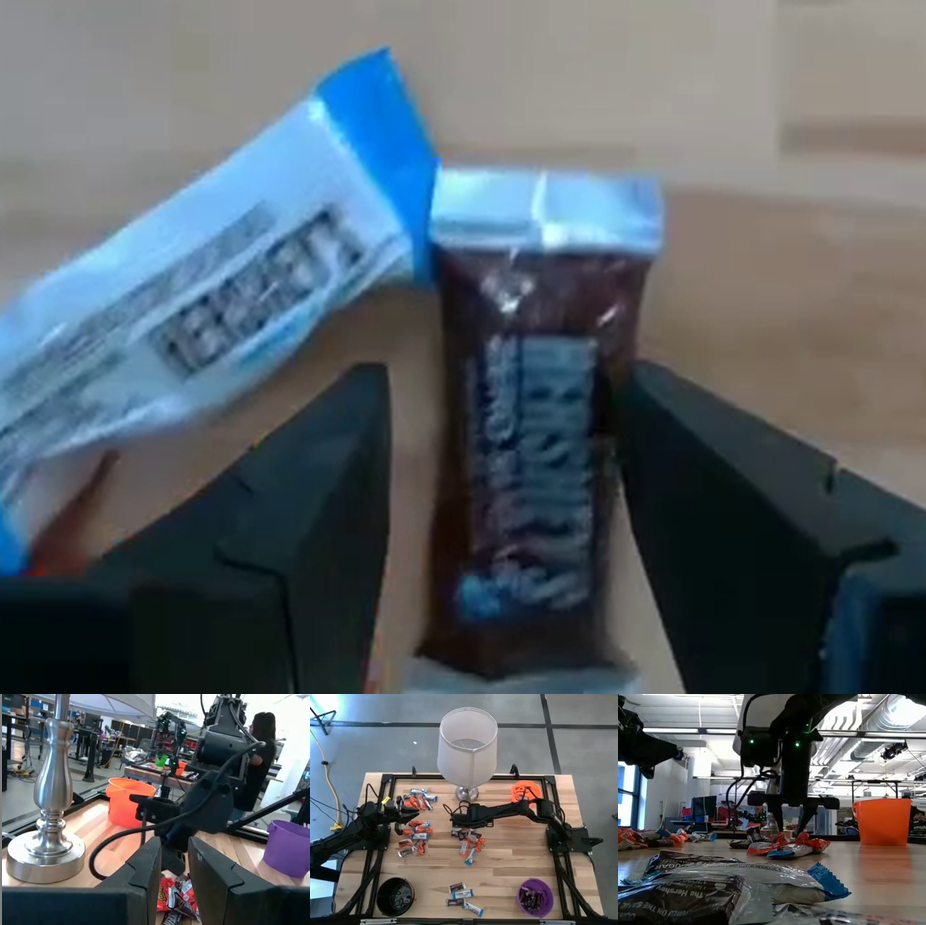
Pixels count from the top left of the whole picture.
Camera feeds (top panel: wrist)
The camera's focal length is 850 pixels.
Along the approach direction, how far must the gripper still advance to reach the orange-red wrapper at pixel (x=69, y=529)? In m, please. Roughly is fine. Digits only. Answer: 0.01
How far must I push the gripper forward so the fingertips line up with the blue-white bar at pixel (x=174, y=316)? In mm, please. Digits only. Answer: 14
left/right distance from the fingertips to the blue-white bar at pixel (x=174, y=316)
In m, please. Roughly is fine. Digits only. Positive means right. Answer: -0.05
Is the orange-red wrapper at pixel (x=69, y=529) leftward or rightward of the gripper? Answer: left
